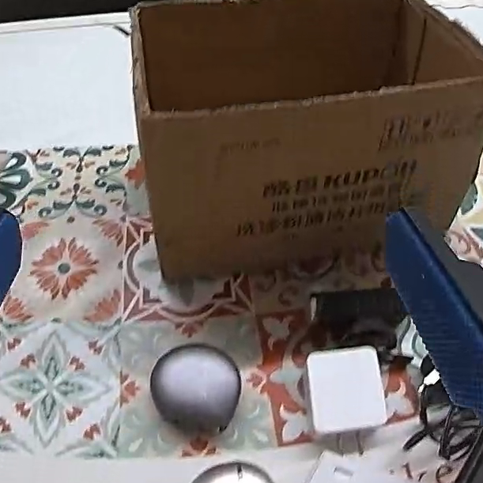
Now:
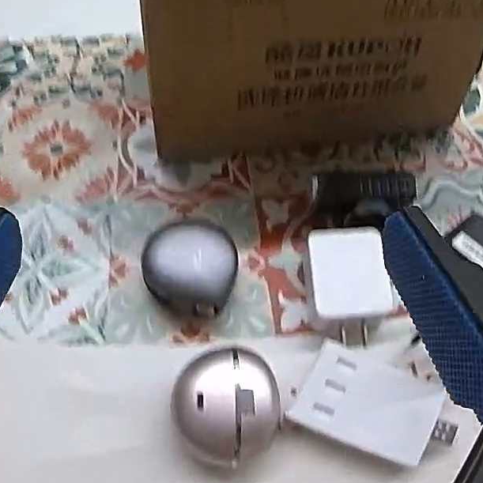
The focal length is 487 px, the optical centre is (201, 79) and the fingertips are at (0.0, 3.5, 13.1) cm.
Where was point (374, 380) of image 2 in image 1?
out of view
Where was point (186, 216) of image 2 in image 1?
[191, 337]
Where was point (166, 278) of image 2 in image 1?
[174, 402]
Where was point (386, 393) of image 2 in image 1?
out of view
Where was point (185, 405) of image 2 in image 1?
out of view
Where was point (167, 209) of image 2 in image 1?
[173, 329]
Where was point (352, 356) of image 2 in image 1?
[348, 464]
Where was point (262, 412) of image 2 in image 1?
out of view
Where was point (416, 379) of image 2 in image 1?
[409, 480]
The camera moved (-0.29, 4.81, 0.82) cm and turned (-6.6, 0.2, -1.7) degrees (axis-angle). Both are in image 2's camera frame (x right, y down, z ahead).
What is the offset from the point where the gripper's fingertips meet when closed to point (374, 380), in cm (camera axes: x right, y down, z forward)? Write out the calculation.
In image 1: out of view, so can't triangulate
Estimated depth ≈ 19.7 cm
Right of the camera ≈ 8.6 cm
Down from the camera ≈ 15.0 cm
From the fingertips = (right, down, depth) - fingertips = (8.6, 15.0, 19.7) - (0.0, 3.5, 13.1) = (8.6, 11.5, 6.6) cm
Between the fingers? no
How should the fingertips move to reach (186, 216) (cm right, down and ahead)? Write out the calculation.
In image 1: (191, 337)
Lens distortion: too large to triangulate
Estimated depth ≈ 29.9 cm
Right of the camera ≈ -1.0 cm
Down from the camera ≈ 8.7 cm
From the fingertips = (right, down, depth) - fingertips = (-1.0, 8.7, 29.9) - (0.0, 3.5, 13.1) = (-1.0, 5.2, 16.8) cm
Between the fingers? no
